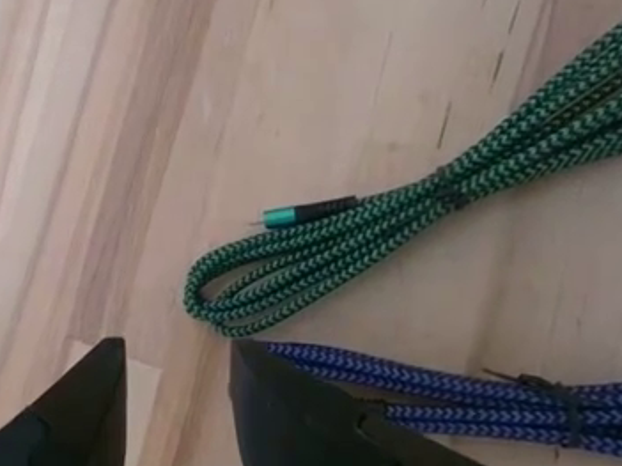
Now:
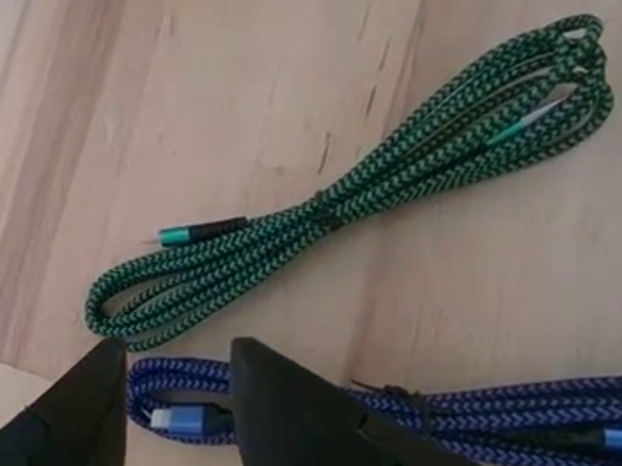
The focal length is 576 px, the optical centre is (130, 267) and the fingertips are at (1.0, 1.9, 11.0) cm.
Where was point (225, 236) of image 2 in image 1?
[335, 216]
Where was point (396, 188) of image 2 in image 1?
[532, 160]
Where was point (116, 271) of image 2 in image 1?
[216, 254]
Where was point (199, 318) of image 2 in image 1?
[307, 301]
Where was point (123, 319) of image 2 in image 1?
[225, 303]
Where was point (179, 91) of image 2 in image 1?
[281, 66]
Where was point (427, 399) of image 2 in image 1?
[573, 391]
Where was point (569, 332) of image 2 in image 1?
out of view
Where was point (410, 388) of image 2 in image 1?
[549, 378]
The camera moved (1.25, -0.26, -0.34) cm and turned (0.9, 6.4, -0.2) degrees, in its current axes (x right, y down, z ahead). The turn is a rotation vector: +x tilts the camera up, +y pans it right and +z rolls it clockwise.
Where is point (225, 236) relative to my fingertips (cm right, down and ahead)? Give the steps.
In image 1: (335, 216)
Lens distortion: small
Without the rotation = (335, 216) rotated by (-0.9, -6.4, 0.2) degrees = (265, 227)
Disparity in x = 265 - 225 = 40 px
Pixels from centre = 265 - 130 = 135 px
Depth = (focal length * move right - pixels from centre * move ahead) / disparity = (576 * 1.25 - 135 * (-0.34)) / 40 = (720 - (-45.9)) / 40 = 765.9 / 40 = 19.1 cm
Right of the camera = (x - centre x) * depth / focal length = (225 - 130) * 19.1 / 576 = 3.2 cm
Down from the camera = (y - centre y) * depth / focal length = (236 - 267) * 19.1 / 576 = -1.0 cm
From the fingertips = (right, down, depth) - fingertips = (3.2, -1.0, 19.1) - (1.0, 1.9, 11.0) = (2.2, -2.9, 8.1) cm
Between the fingers? no
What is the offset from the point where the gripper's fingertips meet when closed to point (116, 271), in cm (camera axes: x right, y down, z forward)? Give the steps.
In image 1: (216, 254)
Lens distortion: small
Without the rotation = (216, 254) rotated by (-0.9, -6.4, 0.2) degrees = (151, 263)
Disparity in x = 151 - 116 = 35 px
Pixels from centre = 151 - 130 = 21 px
Depth = (focal length * move right - pixels from centre * move ahead) / disparity = (576 * 1.25 - 21 * (-0.34)) / 35 = (720 - (-7.14)) / 35 = 727.14 / 35 = 20.8 cm
Right of the camera = (x - centre x) * depth / focal length = (116 - 130) * 20.8 / 576 = -0.5 cm
Down from the camera = (y - centre y) * depth / focal length = (271 - 267) * 20.8 / 576 = 0.1 cm
From the fingertips = (right, down, depth) - fingertips = (-0.5, 0.1, 20.8) - (1.0, 1.9, 11.0) = (-1.5, -1.8, 9.8) cm
Between the fingers? no
